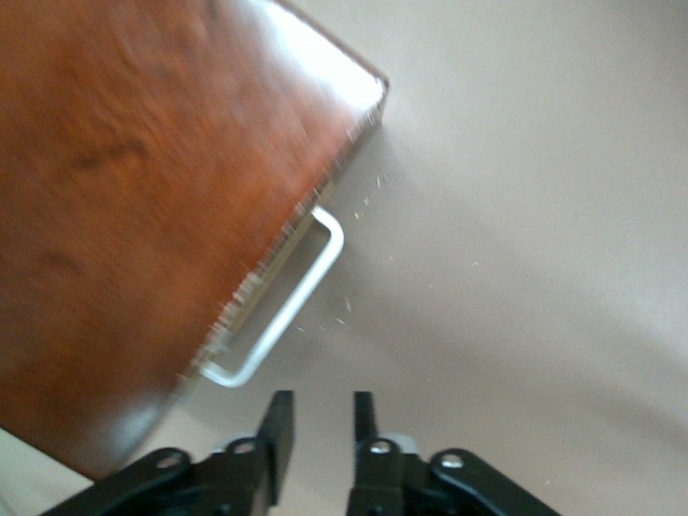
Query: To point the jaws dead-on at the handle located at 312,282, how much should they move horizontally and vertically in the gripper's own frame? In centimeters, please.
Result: Left: 3.0cm / up: 1.3cm
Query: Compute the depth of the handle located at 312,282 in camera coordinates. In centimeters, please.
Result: 47.2cm
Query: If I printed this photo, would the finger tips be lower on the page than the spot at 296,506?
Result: No
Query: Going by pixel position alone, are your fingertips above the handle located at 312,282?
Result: No
